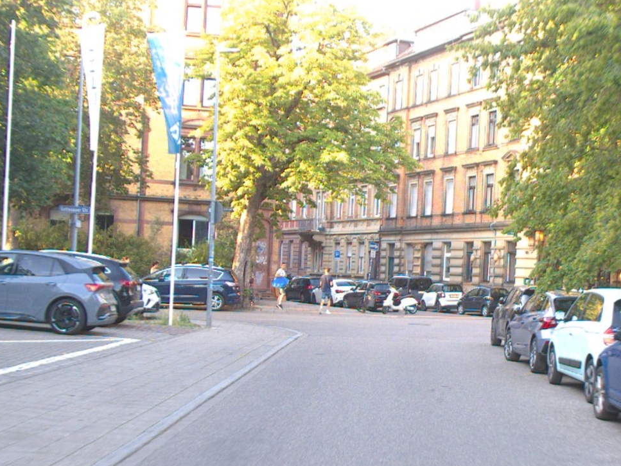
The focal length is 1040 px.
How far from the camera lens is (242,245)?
139 feet

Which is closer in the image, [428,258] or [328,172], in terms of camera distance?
[328,172]

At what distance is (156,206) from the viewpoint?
172 ft

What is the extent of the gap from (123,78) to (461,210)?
25.8m

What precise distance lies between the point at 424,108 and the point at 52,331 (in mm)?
46573

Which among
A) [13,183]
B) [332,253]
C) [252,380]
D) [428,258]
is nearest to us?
[252,380]

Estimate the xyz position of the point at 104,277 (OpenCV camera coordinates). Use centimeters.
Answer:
(-421, 89, 2190)

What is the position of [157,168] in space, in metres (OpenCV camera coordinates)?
(-7.48, -3.04, 52.42)

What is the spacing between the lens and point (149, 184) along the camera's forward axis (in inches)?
2062

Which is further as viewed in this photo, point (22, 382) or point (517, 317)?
point (517, 317)

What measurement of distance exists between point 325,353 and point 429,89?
46.7m

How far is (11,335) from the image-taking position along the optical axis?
20.9 m

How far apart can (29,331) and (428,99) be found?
47.0 m

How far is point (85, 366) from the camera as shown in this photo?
16153 millimetres

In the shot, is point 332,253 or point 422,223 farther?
point 332,253

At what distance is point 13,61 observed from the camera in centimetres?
2744

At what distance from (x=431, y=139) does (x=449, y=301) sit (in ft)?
46.0

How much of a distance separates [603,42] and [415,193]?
52.8 m

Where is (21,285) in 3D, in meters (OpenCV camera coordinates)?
(-5.74, 1.00, 21.39)

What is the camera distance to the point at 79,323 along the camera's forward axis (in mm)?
21423

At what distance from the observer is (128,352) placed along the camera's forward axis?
747 inches

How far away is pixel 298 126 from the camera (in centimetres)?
4567

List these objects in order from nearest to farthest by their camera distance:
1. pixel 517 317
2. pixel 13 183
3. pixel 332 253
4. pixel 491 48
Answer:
pixel 491 48 → pixel 517 317 → pixel 13 183 → pixel 332 253
